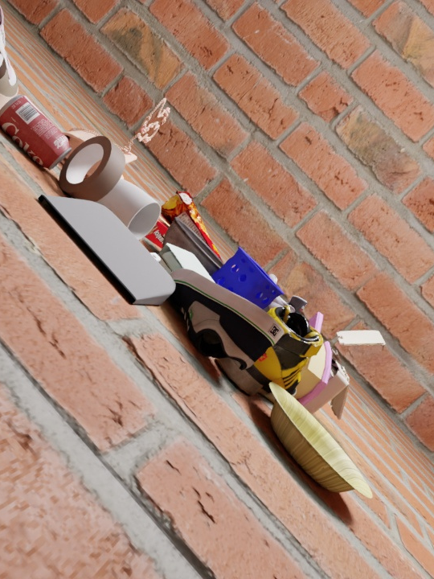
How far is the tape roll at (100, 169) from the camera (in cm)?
100.7
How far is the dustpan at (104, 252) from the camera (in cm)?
94.6
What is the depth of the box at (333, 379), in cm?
127.4
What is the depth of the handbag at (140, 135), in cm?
123.9
